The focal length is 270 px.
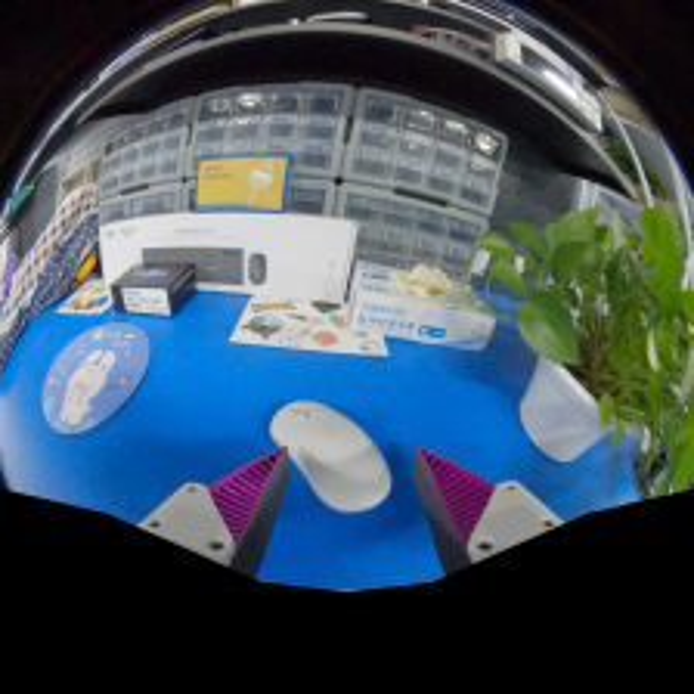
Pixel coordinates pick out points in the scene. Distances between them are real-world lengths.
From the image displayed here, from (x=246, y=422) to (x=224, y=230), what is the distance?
11.62 inches

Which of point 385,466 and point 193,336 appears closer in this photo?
point 385,466

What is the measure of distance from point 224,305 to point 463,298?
1.228 ft

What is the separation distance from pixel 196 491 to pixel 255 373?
0.684ft

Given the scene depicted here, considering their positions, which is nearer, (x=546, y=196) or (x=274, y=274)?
(x=274, y=274)

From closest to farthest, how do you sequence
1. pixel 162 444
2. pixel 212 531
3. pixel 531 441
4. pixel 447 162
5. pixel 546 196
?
pixel 212 531
pixel 162 444
pixel 531 441
pixel 447 162
pixel 546 196

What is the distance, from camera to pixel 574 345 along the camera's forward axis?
6.88 inches

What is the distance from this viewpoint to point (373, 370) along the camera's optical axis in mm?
329

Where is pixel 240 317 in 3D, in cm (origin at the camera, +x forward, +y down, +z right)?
(37.4, -4.2, -15.7)

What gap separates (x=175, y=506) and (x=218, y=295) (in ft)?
1.308

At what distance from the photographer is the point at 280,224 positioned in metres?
0.362

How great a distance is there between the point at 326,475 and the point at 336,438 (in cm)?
3.1

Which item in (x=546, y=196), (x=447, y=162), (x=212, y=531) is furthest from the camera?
(x=546, y=196)

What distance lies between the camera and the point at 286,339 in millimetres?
350

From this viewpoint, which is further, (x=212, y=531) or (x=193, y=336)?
(x=193, y=336)

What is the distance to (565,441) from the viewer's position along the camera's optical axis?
21.3 cm

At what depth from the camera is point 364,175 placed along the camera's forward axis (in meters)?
0.374

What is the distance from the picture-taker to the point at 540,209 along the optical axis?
1.640 feet

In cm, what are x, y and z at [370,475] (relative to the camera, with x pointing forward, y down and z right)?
(19.3, 10.0, 1.7)

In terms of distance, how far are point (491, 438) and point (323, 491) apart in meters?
0.196

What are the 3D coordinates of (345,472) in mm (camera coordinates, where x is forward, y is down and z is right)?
(189, 95, -2)

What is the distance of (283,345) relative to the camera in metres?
0.338

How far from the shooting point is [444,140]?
33.0 cm
